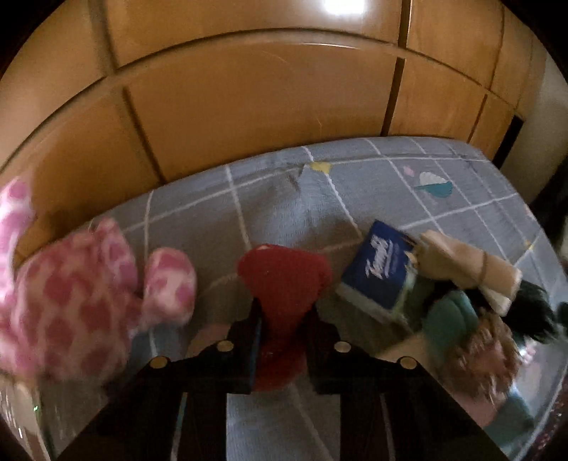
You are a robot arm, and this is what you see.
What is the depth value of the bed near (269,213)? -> 21.1 cm
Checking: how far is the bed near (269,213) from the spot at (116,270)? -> 14.8 cm
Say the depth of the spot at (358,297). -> 15.0 cm
